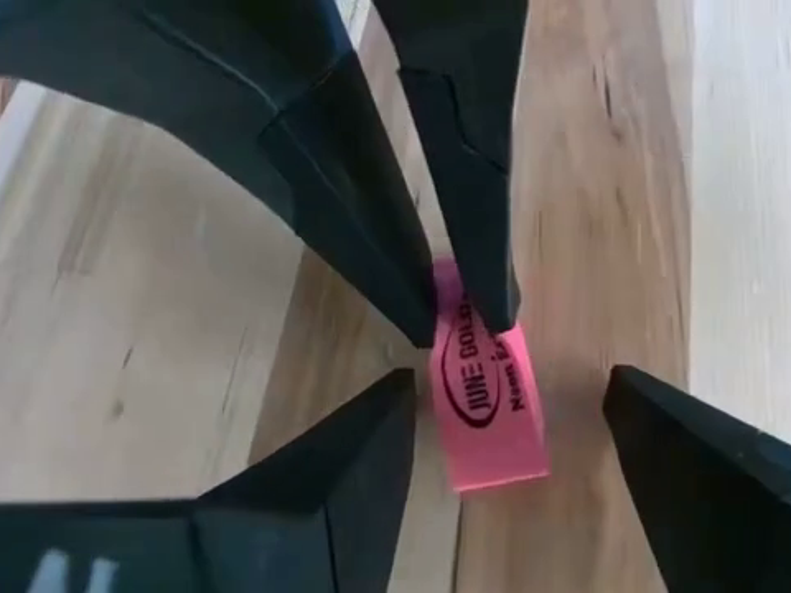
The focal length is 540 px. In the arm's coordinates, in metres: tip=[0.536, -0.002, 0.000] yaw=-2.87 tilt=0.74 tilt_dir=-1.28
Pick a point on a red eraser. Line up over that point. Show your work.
Red eraser: pixel (483, 384)
Where the gripper would land: (522, 387)
Gap right in the image: about -0.008 m
Gap up in the image: about 0.000 m
Image right, in the arm's axes = (cos(yaw), sin(yaw)) = (cos(-2.87), sin(-2.87)) = (-0.963, -0.268)
Image up, in the arm's axes = (-sin(yaw), cos(yaw)) = (0.268, -0.963)
Move = gap right * image right + gap up * image up = -0.008 * (-0.963, -0.268) + 0.000 * (0.268, -0.963) = (0.008, 0.002) m
Goal = tip + move = (0.536, -0.002) + (0.008, 0.002) = (0.544, 0.000) m
Distance to move = sqrt(0.008^2 + 0.002^2) = 0.008 m
Lined up before moving (within 0.02 m)? 0.008 < 0.02, so yes
